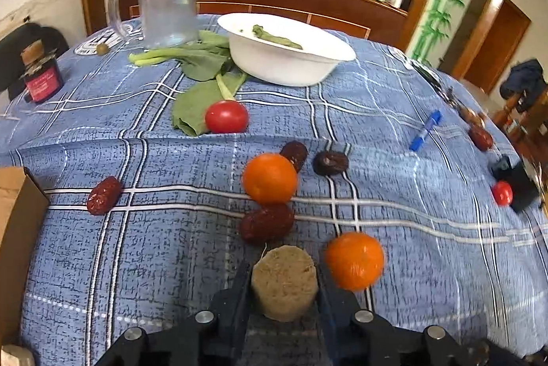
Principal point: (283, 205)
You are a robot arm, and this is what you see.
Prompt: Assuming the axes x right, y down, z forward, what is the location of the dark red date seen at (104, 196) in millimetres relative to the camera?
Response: (-119, -7, 128)

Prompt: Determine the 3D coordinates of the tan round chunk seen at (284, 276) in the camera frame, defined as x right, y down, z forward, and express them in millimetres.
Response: (0, 30, 103)

